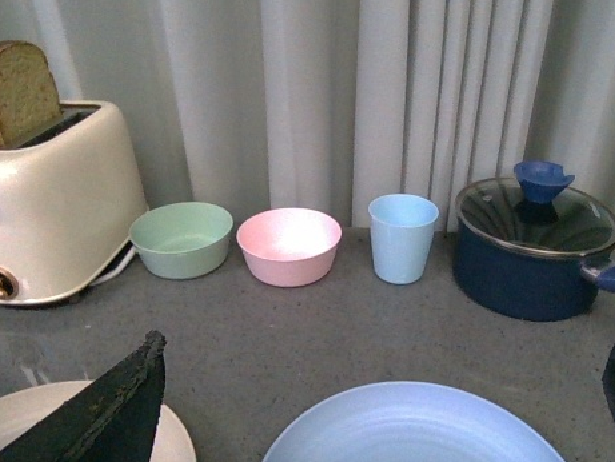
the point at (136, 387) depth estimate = 0.09 m.
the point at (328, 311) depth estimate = 0.55 m.
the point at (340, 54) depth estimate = 0.62 m.
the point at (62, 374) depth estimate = 0.48 m.
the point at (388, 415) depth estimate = 0.41 m.
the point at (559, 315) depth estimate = 0.52 m.
